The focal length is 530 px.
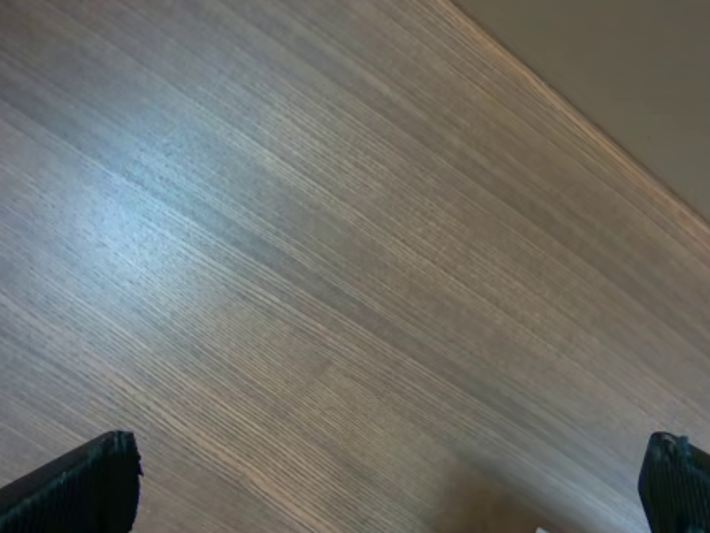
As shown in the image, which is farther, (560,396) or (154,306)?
(560,396)

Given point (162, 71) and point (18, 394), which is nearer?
point (18, 394)

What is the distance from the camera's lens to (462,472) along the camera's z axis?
1.234 ft

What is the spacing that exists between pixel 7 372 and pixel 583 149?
0.447 meters

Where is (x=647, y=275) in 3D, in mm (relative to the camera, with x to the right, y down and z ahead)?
(242, 7, 415)

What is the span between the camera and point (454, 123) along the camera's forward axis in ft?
1.339

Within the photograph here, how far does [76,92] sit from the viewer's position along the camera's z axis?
37.5 cm

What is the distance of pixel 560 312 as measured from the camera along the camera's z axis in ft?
1.315

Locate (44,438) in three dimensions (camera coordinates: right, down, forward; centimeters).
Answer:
(-19.7, 11.0, 34.5)

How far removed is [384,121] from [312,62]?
70 mm

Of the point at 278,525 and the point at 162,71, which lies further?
the point at 162,71

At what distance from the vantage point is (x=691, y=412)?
405mm

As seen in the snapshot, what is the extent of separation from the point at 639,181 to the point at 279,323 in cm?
31.7

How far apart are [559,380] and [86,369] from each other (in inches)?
13.24

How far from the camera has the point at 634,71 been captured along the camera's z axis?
0.355 meters

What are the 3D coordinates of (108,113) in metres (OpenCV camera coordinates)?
(-0.169, -0.105, 0.376)

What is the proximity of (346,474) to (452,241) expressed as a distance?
186 millimetres

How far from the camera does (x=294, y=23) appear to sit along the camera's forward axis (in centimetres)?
40.1

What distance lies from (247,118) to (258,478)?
0.830ft

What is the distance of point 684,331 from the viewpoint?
16.26 inches

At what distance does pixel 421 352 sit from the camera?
0.383m
